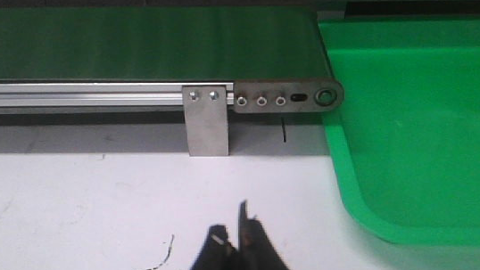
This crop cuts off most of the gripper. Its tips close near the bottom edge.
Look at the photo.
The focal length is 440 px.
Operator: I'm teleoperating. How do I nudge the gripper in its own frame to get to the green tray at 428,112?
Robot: right by 178 millimetres; down by 51 millimetres; forward by 291 millimetres
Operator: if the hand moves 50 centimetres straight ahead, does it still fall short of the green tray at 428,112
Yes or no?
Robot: no
